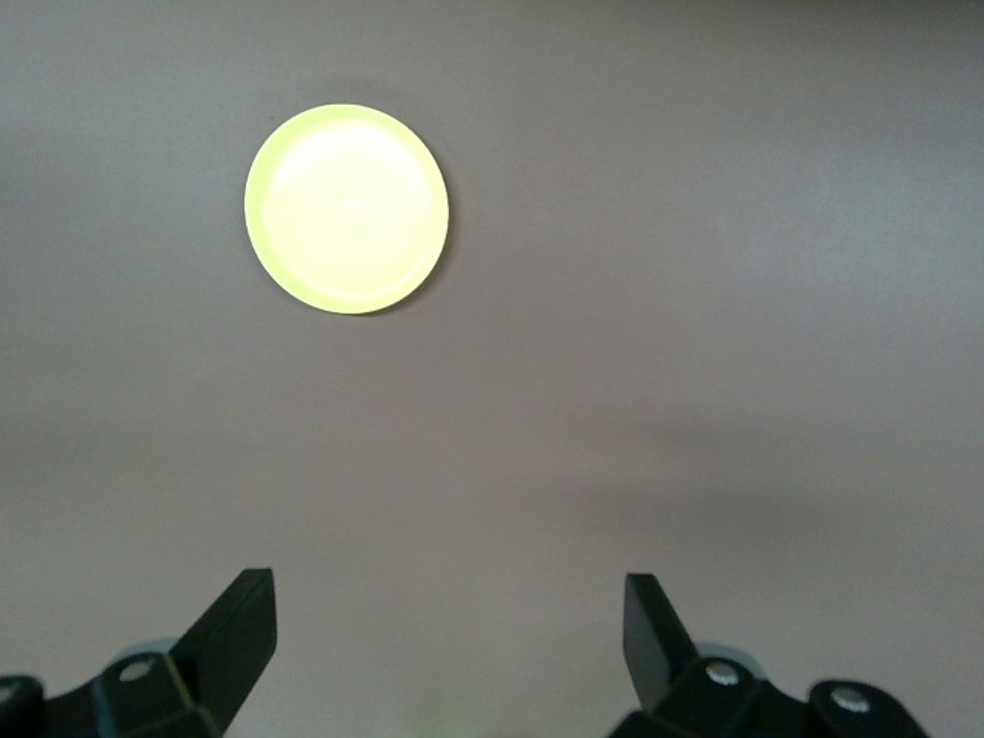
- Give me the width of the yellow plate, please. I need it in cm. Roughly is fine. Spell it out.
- Nineteen centimetres
